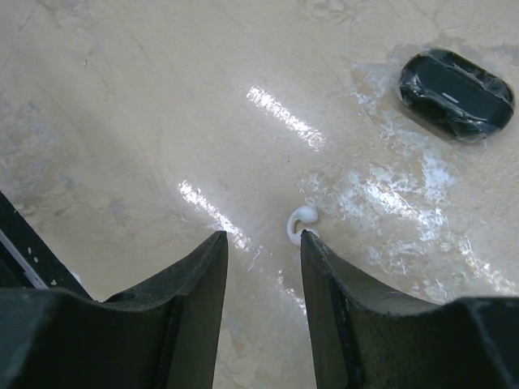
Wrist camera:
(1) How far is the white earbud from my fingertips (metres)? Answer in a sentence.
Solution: I'd put it at 0.075 m.
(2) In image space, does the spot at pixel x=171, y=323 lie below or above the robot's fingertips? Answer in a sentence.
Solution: In the picture, the spot at pixel x=171, y=323 is below the robot's fingertips.
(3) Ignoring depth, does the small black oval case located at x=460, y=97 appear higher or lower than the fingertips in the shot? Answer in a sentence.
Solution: The small black oval case located at x=460, y=97 is higher in the shot.
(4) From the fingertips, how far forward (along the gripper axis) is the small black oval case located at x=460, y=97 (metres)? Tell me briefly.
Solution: 0.077 m more.
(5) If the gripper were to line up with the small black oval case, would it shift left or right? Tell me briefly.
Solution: From what I can see, right.
